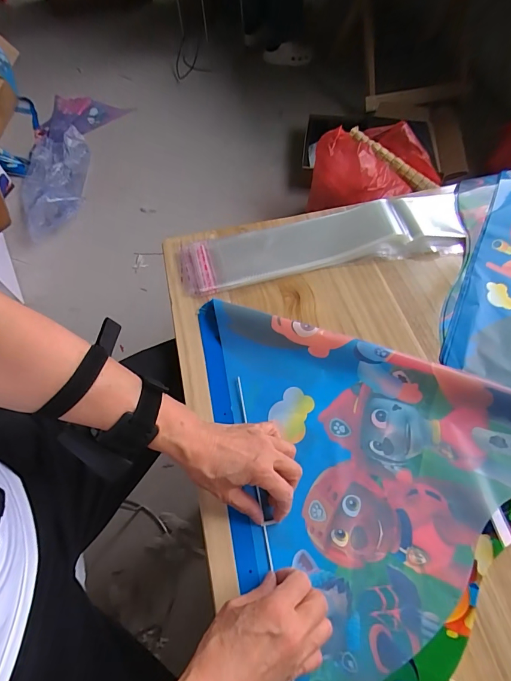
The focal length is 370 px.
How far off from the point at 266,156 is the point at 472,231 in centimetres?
130.7

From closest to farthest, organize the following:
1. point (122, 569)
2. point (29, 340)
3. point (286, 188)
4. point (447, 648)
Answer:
point (29, 340) < point (447, 648) < point (122, 569) < point (286, 188)

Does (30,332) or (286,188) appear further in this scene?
(286,188)

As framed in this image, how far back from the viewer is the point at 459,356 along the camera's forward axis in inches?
18.91

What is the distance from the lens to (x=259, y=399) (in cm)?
47.2

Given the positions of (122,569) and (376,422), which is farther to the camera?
(122,569)

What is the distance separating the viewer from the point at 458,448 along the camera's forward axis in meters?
0.424

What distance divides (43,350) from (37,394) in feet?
0.112

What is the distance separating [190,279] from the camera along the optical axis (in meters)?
0.569

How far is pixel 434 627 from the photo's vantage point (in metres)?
0.347

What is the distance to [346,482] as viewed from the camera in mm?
414

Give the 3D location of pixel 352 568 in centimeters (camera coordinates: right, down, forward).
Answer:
(9.8, 23.2, 37.3)

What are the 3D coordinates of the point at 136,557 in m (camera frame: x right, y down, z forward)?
(-0.268, 0.488, 0.824)

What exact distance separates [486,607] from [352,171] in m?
1.019

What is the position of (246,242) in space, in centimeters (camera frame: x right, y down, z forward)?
(-1.4, -15.9, 59.6)

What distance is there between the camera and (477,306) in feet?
1.678

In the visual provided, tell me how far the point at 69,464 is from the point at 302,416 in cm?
28.0

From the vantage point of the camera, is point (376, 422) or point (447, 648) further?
point (376, 422)

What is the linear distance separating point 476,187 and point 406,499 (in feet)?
1.755

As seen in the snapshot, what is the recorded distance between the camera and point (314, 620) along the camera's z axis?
0.317m

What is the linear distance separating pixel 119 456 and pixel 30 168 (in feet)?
5.450

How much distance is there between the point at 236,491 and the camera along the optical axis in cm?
37.2

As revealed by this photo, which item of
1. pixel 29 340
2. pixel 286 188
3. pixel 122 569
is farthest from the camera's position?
pixel 286 188
